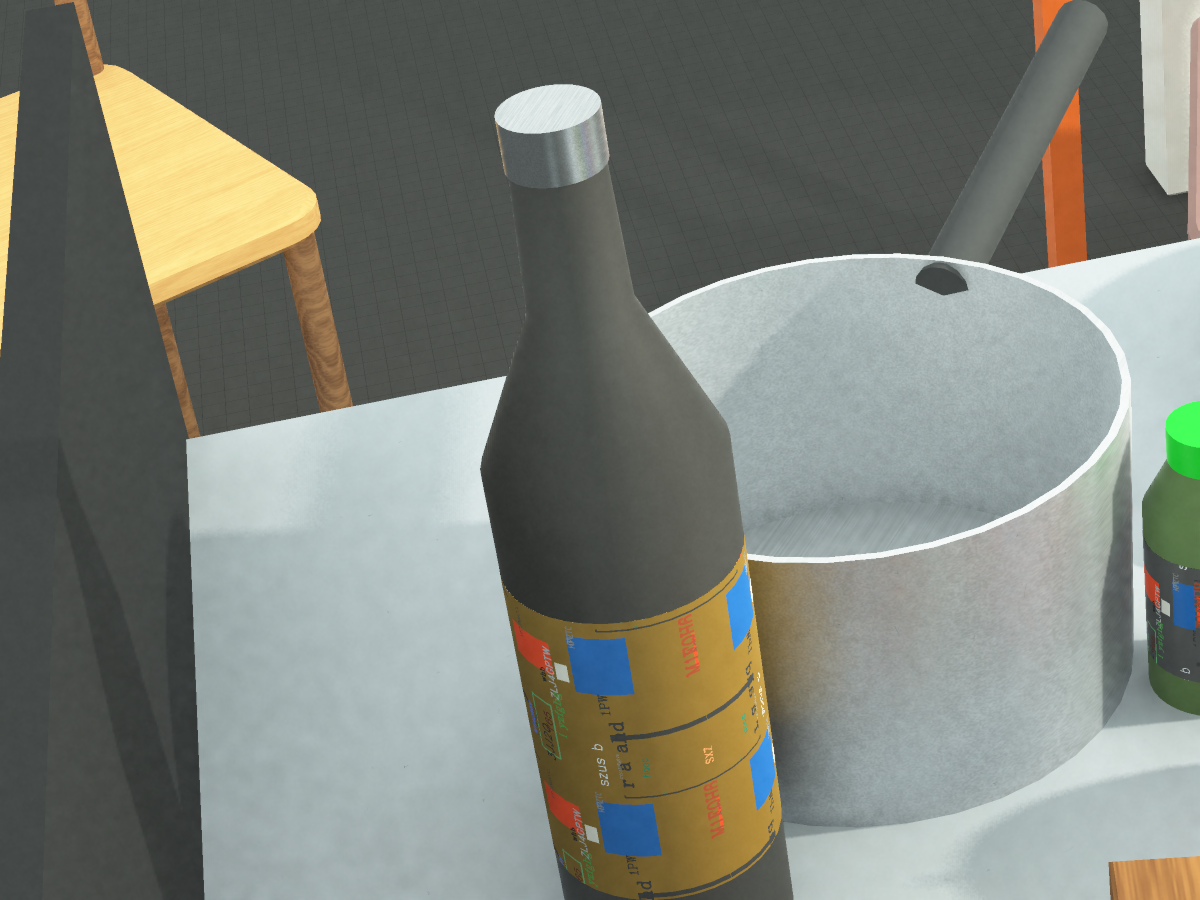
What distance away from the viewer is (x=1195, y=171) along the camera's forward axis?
205.6 centimetres

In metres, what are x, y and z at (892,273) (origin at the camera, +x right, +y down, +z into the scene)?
(0.111, -0.067, 1.051)

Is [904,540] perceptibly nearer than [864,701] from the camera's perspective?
No

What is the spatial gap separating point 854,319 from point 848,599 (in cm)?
19.6

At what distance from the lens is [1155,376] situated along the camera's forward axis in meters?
1.16

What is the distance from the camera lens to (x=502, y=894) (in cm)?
95.0

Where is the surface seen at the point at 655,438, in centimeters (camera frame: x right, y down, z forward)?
(1.6, -0.3, 79.9)

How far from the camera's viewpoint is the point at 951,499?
1.10m

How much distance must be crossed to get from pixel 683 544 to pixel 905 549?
10.8 cm

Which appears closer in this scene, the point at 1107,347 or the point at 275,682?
the point at 1107,347

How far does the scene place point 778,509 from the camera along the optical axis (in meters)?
1.10

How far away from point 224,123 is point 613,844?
268.3 centimetres

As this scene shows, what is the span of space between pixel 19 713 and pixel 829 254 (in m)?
2.29

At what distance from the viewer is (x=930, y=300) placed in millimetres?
1051

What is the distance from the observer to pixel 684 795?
2.808ft

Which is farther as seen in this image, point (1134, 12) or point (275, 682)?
point (1134, 12)

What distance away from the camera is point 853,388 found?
108.1 centimetres
